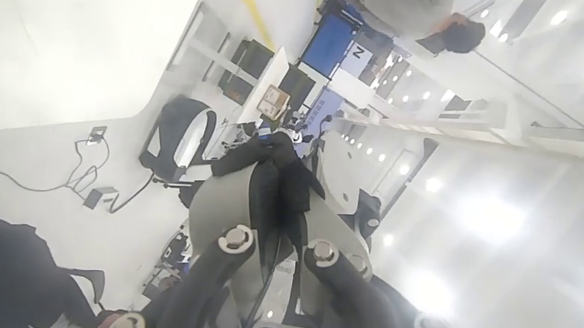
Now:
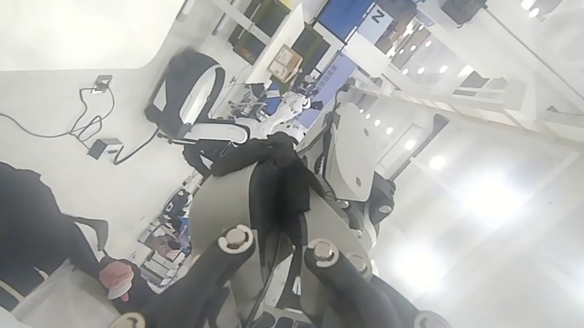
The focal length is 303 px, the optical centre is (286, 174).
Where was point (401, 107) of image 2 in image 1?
[390, 134]
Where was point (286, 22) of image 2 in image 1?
[271, 64]
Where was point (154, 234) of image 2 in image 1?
[153, 283]
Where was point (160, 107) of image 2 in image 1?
[154, 153]
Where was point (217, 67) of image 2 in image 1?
[208, 111]
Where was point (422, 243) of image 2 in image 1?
[427, 268]
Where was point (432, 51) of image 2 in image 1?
[413, 80]
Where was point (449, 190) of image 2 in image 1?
[448, 211]
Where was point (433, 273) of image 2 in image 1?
[444, 299]
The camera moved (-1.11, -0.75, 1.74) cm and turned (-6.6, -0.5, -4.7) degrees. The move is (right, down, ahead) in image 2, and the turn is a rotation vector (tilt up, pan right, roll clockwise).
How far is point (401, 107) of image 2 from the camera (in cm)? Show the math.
Match in image 1: (390, 134)
Lens distortion: small
Without the rotation = (390, 134) rotated by (6.6, 0.5, 4.7) degrees = (400, 107)
Parallax in x = 400 - 401 = -1 px, too small to triangulate
Depth ≈ 705.5 cm
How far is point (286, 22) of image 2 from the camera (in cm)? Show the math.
Match in image 1: (271, 64)
Lens distortion: small
Without the rotation = (271, 64) rotated by (6.6, 0.5, 4.7) degrees = (284, 22)
Parallax in x = 284 - 286 = -2 px, too small to triangulate
Depth ≈ 180.6 cm
